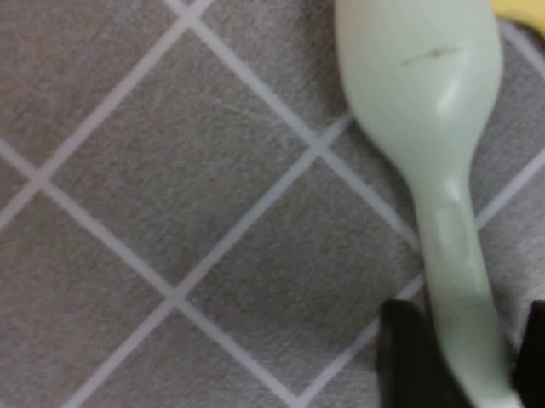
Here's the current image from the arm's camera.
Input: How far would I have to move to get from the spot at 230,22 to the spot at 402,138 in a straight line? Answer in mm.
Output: 47
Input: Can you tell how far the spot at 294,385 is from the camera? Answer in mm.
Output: 129
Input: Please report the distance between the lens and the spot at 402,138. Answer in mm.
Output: 110
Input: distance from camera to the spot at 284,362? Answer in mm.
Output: 129
